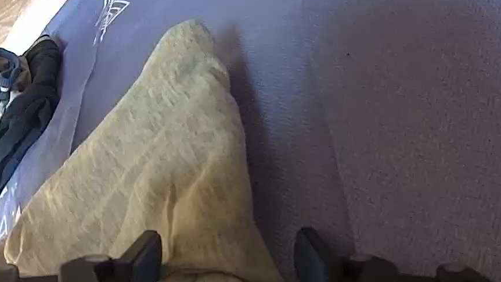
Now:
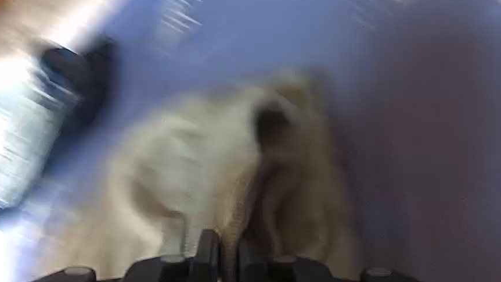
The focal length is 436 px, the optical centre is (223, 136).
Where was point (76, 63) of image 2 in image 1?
[14, 62]
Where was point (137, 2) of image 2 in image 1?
[81, 0]
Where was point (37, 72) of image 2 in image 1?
out of view
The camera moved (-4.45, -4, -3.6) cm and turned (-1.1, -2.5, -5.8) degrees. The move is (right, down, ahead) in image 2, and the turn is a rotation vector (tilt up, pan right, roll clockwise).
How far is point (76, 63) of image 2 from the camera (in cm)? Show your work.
Match in image 1: (14, 62)
Lens distortion: too large to triangulate
Estimated depth ≈ 70.4 cm
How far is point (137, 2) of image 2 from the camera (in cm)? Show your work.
Match in image 1: (81, 0)
Lens distortion: too large to triangulate
Estimated depth ≈ 87.0 cm
